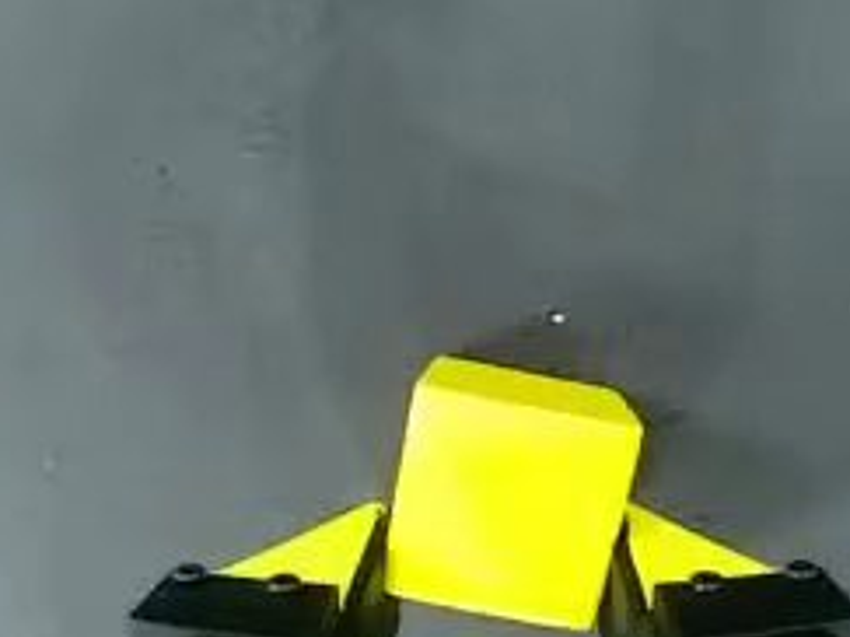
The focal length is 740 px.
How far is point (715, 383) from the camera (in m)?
0.121
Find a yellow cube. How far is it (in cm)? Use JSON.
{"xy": [519, 460], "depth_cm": 9.1}
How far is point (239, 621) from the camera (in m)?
0.063
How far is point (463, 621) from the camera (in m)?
0.120
